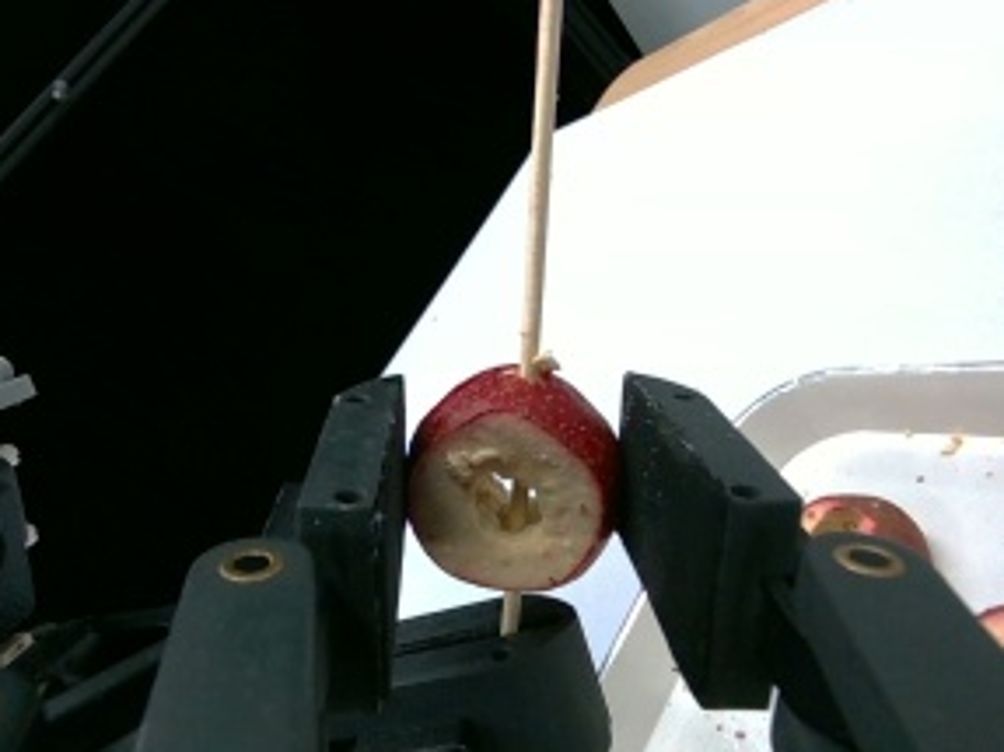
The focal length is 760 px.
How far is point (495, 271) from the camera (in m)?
0.49
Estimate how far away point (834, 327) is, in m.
0.23
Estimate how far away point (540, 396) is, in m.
0.09
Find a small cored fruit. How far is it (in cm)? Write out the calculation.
Location: (515, 452)
Opposite edges: (512, 365), (512, 589)
Size in pixels = 589 - 365 = 224 px
Physical size ≈ 2.6 cm
Distance from the camera = focal length · physical size / size in pixels = 760 · 2.6 / 224 = 8.8 cm
